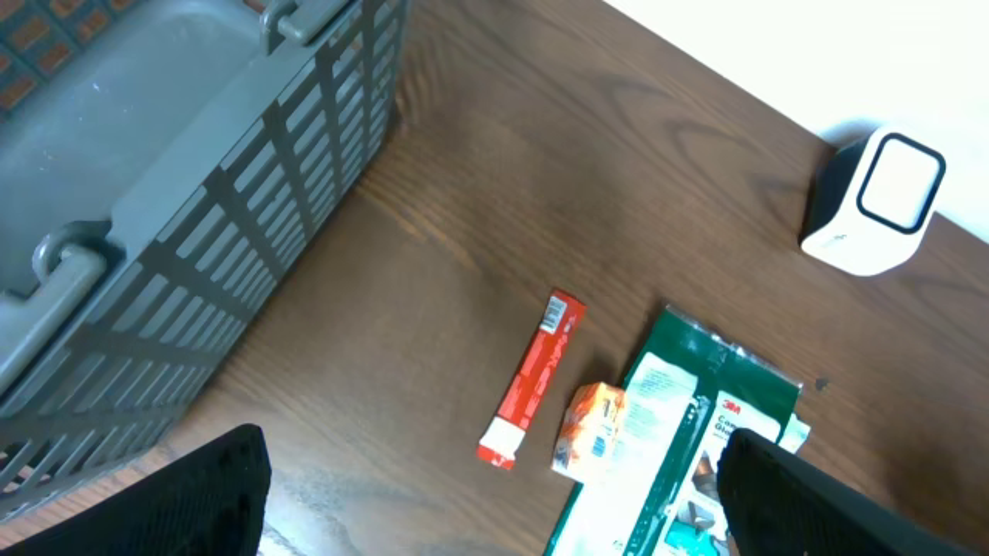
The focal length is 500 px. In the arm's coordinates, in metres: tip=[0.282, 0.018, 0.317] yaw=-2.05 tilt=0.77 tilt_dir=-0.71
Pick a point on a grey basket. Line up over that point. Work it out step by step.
Grey basket: pixel (159, 278)
Where the gripper would land: (408, 431)
Gap right in the image ~ -0.118 m
Gap up in the image ~ 0.064 m
Image right, in the arm's axes = (cos(yaw), sin(yaw)) = (cos(-2.05), sin(-2.05)) = (-0.461, -0.887)
Image up, in the arm's axes = (-sin(yaw), cos(yaw)) = (0.887, -0.461)
Move = gap right * image right + gap up * image up = -0.118 * (-0.461, -0.887) + 0.064 * (0.887, -0.461) = (0.111, 0.075) m
New position = tip + move = (0.282, 0.018) + (0.111, 0.075) = (0.393, 0.093) m
Length of the move = sqrt(0.111**2 + 0.075**2) = 0.134 m
Lined up before the move (within 0.02 m)? 0.134 >= 0.02, so no
